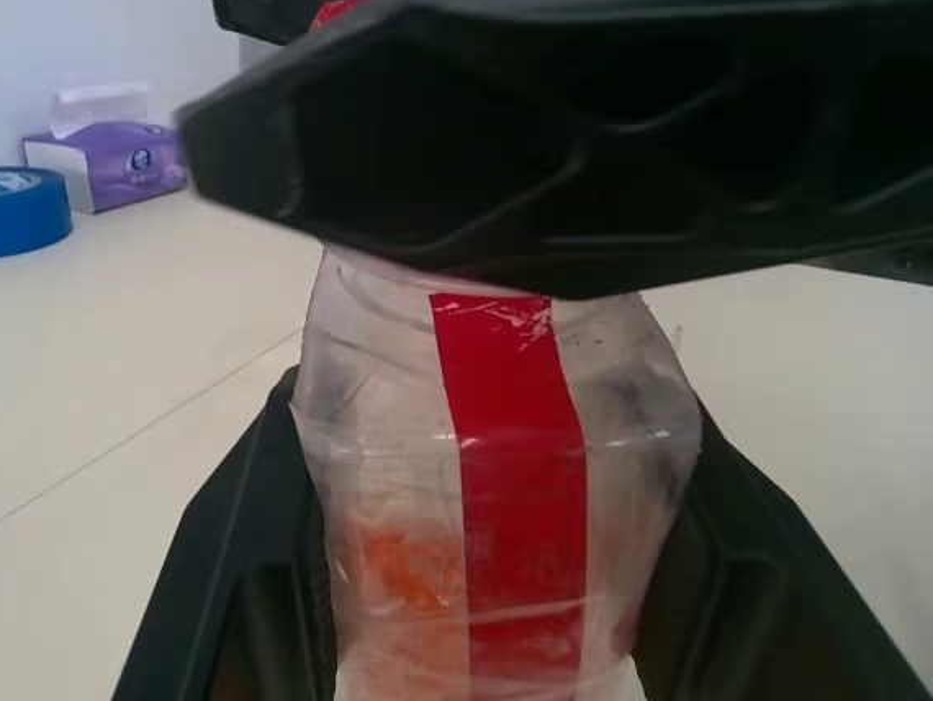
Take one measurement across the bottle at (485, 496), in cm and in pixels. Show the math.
Physical span: about 3.5 cm
Endpoints: (311, 471), (672, 524)
Span in the image = sqrt((672 - 311)^2 + (524 - 471)^2) = 365 px
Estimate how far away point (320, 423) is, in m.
0.07
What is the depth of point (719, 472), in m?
0.06
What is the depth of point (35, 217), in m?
0.51
